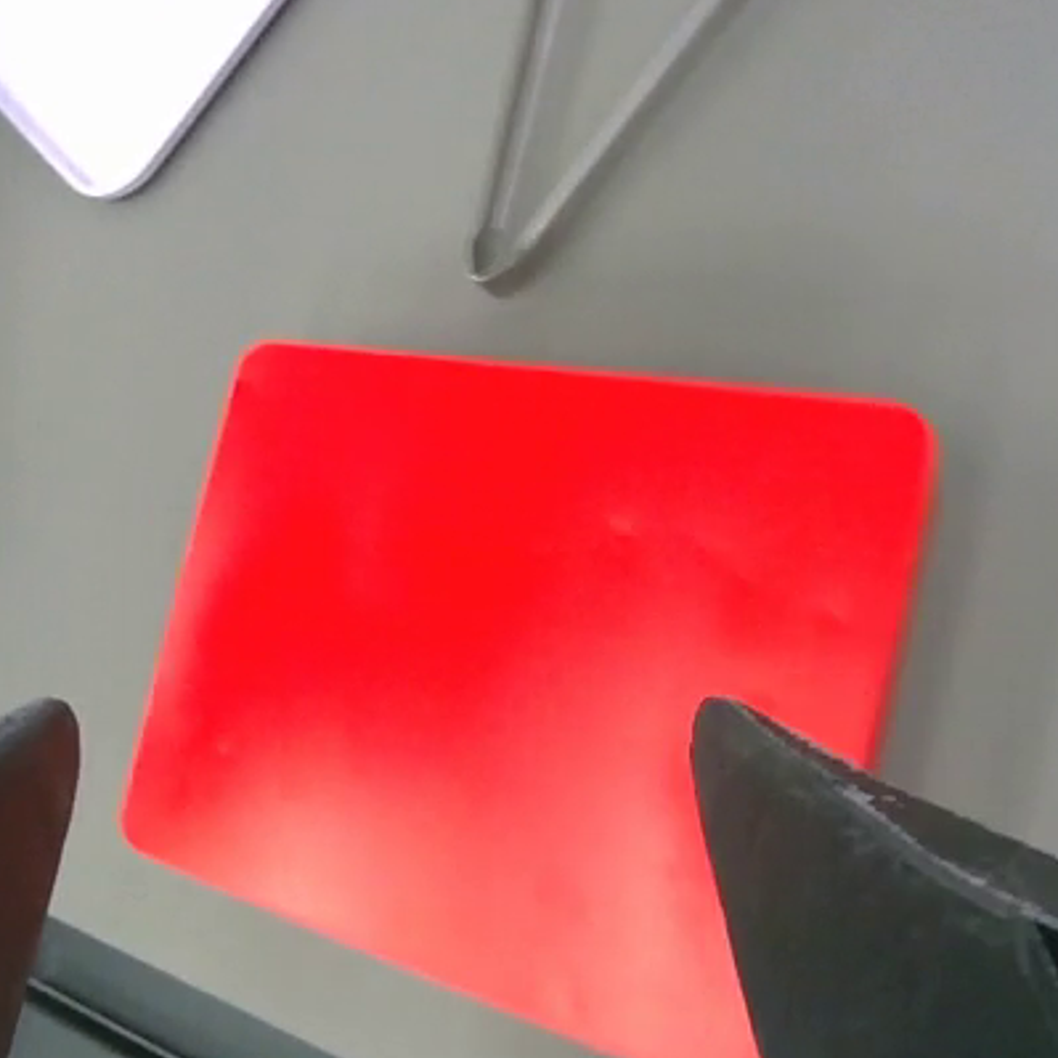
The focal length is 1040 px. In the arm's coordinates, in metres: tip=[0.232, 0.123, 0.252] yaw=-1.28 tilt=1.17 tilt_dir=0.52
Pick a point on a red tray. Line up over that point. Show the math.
Red tray: pixel (470, 587)
Spot straight below the gripper: (663, 775)
Offset right in the image ≈ -0.061 m
Offset up in the image ≈ 0.062 m
Image right, in the arm's axes = (cos(yaw), sin(yaw)) = (cos(-1.28), sin(-1.28)) = (0.287, -0.958)
Image up, in the arm's axes = (-sin(yaw), cos(yaw)) = (0.958, 0.287)
Move = offset right · image right + offset up · image up = -0.061 · (0.287, -0.958) + 0.062 · (0.958, 0.287) = (0.042, 0.076) m
Goal = tip + move = (0.232, 0.123) + (0.042, 0.076) = (0.274, 0.199) m
Length of the move = √(0.042² + 0.076²) = 0.087 m
Lined up before moving (within 0.02 m)? 0.087 ≥ 0.02, so no
